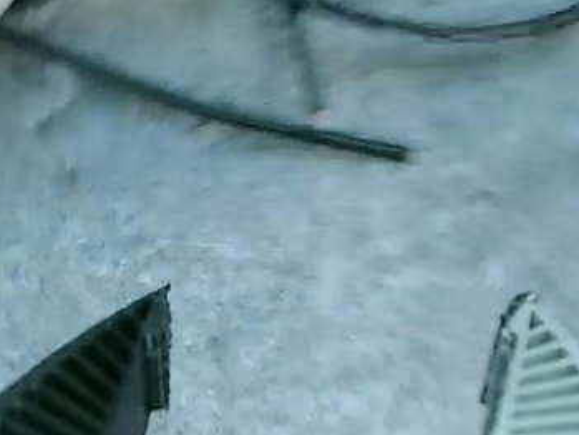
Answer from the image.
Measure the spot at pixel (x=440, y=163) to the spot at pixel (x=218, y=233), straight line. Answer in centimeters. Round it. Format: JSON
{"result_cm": 6}

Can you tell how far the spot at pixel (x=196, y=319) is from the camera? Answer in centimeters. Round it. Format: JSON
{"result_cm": 20}

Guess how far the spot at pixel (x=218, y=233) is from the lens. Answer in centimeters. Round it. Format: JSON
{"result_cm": 20}

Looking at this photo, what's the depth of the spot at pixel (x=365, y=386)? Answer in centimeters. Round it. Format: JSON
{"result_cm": 20}

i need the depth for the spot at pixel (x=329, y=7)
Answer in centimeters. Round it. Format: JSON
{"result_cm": 19}

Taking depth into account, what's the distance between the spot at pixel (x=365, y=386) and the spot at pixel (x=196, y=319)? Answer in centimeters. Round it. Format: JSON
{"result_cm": 5}

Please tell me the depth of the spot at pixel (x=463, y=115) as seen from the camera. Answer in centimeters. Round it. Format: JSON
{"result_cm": 19}

